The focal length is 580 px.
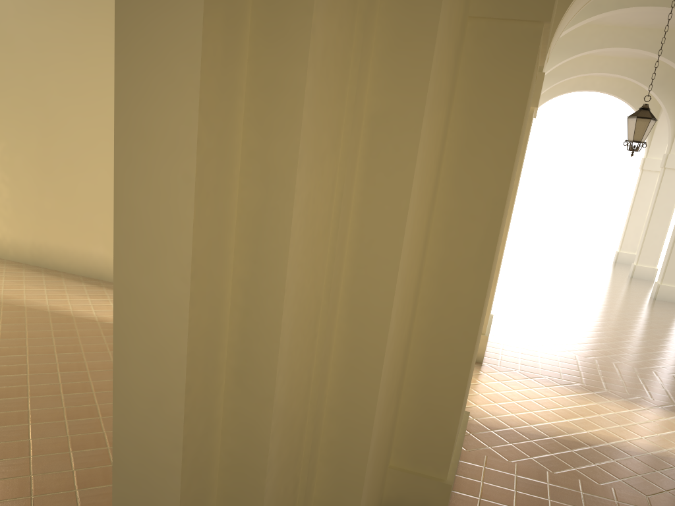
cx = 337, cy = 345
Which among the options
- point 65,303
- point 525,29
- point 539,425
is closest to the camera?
point 525,29

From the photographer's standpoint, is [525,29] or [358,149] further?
[525,29]

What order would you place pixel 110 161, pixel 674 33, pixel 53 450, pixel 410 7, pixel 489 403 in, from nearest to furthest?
pixel 410 7 → pixel 53 450 → pixel 489 403 → pixel 110 161 → pixel 674 33

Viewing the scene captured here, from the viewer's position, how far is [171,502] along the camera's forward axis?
8.36ft

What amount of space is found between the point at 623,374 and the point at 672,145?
12.9m

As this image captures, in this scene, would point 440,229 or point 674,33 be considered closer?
point 440,229

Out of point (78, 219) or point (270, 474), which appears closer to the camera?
point (270, 474)

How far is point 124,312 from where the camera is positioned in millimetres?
2355

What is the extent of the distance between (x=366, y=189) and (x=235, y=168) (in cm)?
88

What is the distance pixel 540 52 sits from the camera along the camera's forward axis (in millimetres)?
3999

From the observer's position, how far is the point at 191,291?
2246mm

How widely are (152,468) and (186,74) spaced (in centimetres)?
159

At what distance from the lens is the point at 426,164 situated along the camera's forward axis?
321 cm

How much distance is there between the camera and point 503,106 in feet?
11.9

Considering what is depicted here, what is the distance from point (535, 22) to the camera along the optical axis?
346 cm

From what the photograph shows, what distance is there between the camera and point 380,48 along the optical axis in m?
2.83

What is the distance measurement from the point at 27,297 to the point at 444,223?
7.37 m

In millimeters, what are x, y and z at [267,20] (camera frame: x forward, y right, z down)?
(2219, -267, -1247)

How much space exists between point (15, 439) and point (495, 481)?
428 centimetres

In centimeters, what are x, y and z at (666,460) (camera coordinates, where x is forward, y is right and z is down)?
(625, 356, 125)

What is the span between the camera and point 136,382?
95.7 inches

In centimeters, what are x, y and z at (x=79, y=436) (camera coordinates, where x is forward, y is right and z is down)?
(517, -231, 82)

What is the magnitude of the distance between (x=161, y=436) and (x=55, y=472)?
2677 millimetres
